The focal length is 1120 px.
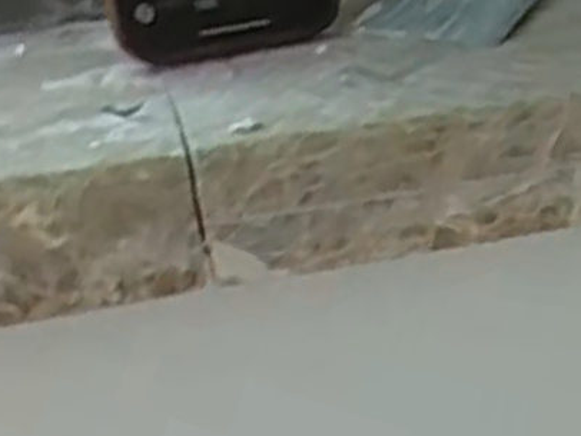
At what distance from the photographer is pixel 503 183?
273mm

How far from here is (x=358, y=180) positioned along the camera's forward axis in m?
0.265

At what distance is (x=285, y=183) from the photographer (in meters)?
0.261

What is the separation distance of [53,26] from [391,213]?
0.144 meters

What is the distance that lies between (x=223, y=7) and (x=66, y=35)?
59 mm

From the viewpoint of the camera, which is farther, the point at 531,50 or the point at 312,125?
the point at 531,50

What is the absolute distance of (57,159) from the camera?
260 mm

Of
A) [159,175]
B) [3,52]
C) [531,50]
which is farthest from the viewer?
[3,52]

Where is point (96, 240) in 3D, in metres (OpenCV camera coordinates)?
(-0.044, 0.005, 0.259)

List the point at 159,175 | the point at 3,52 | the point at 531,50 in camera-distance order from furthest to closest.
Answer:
the point at 3,52, the point at 531,50, the point at 159,175

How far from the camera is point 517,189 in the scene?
0.274 metres

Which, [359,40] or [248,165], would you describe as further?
[359,40]

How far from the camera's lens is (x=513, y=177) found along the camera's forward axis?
0.894 feet

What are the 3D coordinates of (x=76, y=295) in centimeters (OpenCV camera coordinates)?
(-4.9, 1.8, 26.4)

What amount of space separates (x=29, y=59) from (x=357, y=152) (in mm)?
118

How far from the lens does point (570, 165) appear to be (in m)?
0.274

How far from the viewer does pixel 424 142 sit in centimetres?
26.4

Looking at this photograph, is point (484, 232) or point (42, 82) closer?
point (484, 232)

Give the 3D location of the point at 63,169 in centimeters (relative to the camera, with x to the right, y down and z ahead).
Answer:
(-5.0, -1.1, 25.5)

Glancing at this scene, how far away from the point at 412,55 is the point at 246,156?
0.232 feet

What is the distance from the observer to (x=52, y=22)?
1.180ft

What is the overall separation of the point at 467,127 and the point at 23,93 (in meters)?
0.120
